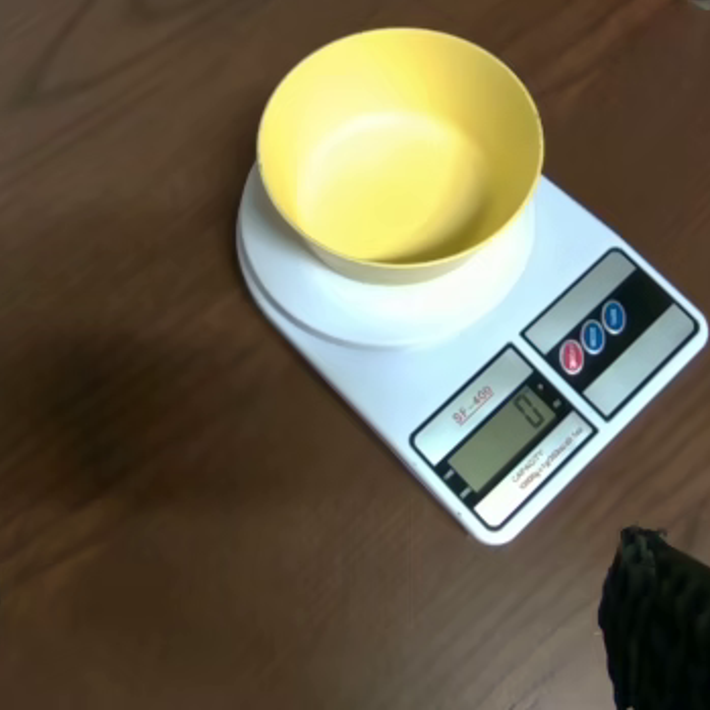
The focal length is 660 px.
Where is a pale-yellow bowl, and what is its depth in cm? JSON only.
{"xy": [399, 139], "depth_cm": 32.4}
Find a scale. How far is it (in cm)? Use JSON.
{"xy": [497, 363], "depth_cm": 30.4}
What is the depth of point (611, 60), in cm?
38.3
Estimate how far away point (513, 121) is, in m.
0.288
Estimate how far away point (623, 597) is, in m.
0.097
